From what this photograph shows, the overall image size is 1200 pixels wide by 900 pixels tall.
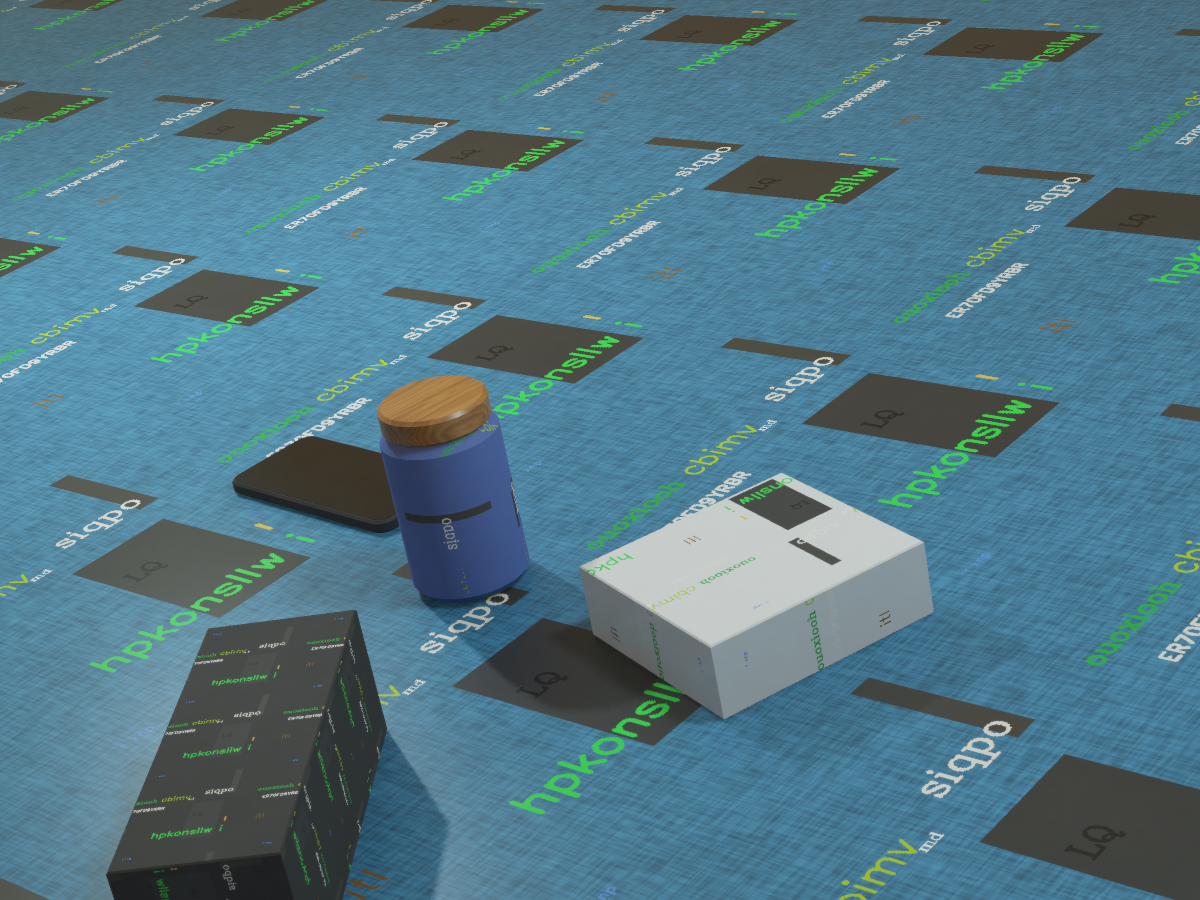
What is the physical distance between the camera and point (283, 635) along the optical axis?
44.86 inches

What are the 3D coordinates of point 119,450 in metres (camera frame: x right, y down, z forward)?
(-0.314, 0.000, 1.558)

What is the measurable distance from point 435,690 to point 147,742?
15.0 cm

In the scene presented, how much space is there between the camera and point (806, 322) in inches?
60.72

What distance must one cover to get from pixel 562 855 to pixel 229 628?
212mm

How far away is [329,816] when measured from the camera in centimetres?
105.3

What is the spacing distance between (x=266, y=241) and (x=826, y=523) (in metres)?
0.80

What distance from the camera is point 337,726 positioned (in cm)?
108.7

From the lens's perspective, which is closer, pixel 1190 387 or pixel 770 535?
pixel 770 535

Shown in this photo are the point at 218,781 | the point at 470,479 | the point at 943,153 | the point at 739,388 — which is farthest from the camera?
the point at 943,153

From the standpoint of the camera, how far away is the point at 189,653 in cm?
129.0

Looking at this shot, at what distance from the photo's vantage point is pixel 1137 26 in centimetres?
197.1

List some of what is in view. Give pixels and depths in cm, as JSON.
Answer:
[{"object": "jar", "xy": [452, 489], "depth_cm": 124.9}]

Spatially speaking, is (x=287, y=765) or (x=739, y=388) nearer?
(x=287, y=765)

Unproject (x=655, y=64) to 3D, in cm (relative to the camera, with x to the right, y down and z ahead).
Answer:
(4.9, -34.4, 212.4)

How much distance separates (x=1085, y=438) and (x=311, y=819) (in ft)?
1.72

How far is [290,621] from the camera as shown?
1.15 m

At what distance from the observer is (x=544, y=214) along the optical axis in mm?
1820
